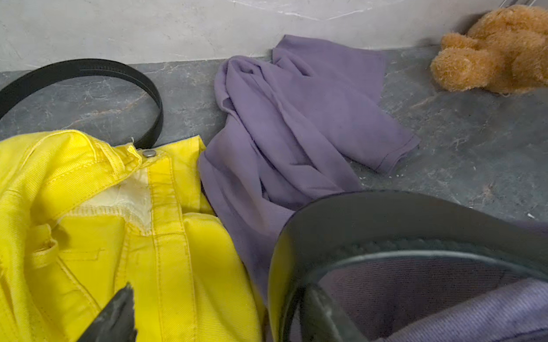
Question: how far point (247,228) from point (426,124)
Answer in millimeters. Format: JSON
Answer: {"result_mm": 395}

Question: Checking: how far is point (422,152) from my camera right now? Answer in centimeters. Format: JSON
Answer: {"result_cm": 53.5}

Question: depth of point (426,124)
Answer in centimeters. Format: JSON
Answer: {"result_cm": 57.6}

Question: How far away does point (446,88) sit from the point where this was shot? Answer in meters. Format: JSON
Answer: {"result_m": 0.648}

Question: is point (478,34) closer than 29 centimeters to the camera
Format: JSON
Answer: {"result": false}

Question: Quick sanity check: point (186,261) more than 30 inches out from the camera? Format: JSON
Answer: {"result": false}

